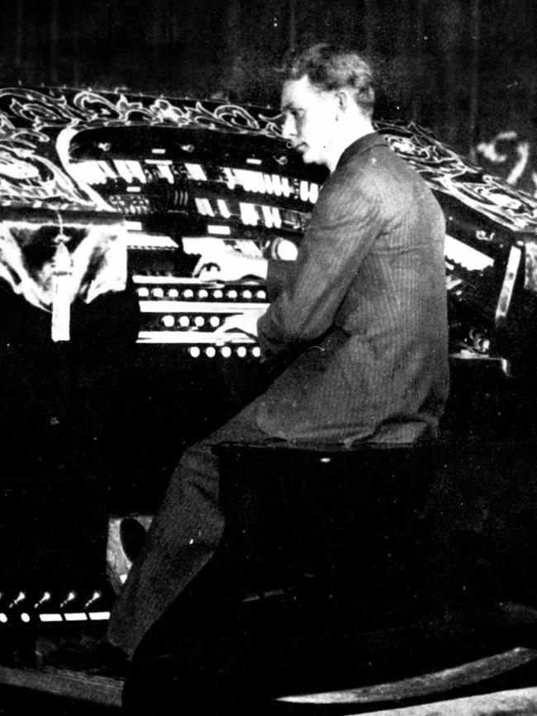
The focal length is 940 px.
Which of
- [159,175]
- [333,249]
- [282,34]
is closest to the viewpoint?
[333,249]

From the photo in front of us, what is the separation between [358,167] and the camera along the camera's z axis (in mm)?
1930

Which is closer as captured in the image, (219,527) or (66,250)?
(219,527)

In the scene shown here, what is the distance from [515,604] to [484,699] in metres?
0.44

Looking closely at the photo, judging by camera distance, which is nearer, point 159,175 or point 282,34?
point 159,175

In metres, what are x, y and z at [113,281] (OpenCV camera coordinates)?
(-0.41, -0.20, 2.48)

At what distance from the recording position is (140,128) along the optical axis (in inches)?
117

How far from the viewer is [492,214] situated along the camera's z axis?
120 inches

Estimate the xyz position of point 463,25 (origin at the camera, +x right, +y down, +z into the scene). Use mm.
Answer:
(774, -1317, 3705)

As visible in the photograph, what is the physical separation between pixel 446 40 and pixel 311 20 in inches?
22.4

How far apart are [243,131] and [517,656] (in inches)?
72.9

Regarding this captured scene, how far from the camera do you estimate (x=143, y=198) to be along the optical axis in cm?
298

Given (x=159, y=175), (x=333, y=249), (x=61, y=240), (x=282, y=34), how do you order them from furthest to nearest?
(x=282, y=34), (x=159, y=175), (x=61, y=240), (x=333, y=249)

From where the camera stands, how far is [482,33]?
369 cm

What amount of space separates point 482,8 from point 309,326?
234cm

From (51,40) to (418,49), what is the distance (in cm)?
142

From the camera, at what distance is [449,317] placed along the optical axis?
3027mm

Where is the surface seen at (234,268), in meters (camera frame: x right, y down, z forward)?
(-0.09, -0.23, 2.37)

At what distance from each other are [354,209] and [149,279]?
37.7 inches

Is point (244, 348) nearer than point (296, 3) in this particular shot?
Yes

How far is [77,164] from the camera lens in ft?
9.18

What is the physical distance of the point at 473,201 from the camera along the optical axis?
10.1 ft

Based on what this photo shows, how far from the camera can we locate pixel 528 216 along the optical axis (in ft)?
10.1
